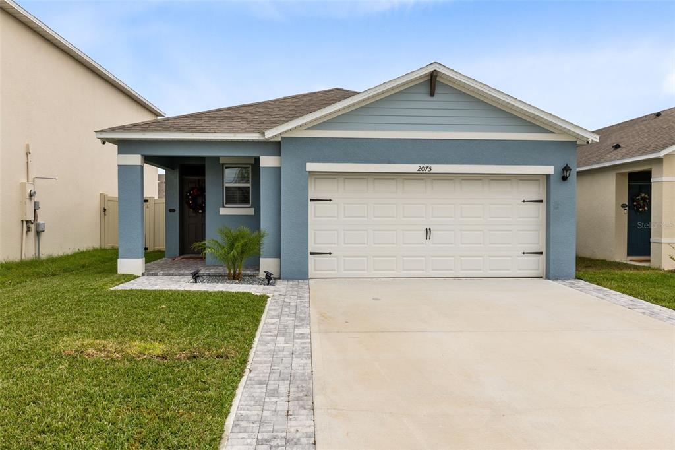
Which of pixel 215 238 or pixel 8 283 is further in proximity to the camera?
pixel 215 238

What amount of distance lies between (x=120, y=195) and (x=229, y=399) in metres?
6.93

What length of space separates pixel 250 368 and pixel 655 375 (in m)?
3.83

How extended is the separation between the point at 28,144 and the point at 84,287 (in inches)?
250

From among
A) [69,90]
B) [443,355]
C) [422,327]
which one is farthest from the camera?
[69,90]

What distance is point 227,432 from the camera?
9.34ft

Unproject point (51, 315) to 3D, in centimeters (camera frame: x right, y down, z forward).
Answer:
(-380, 120, 552)

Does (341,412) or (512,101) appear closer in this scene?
(341,412)

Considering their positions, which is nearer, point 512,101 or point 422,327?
point 422,327

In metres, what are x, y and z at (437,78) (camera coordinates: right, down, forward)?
(2.04, -2.98, 8.49)

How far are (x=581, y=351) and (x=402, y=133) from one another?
5.31 metres

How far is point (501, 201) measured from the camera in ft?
29.1

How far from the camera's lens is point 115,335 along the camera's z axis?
472 centimetres

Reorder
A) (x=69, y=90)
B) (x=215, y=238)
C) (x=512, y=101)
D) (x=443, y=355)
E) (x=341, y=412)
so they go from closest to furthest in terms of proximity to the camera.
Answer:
(x=341, y=412) < (x=443, y=355) < (x=512, y=101) < (x=215, y=238) < (x=69, y=90)

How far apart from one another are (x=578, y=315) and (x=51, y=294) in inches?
322

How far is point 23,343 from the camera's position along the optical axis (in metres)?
4.45

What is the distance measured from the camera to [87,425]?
2.86m

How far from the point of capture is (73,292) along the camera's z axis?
6934 millimetres

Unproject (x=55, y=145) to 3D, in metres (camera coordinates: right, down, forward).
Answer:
(-8.46, -2.38, 12.45)

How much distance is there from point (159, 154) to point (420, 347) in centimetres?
679

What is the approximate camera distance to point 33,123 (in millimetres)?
11539

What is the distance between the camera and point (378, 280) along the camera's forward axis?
862 cm

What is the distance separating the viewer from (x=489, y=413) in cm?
320
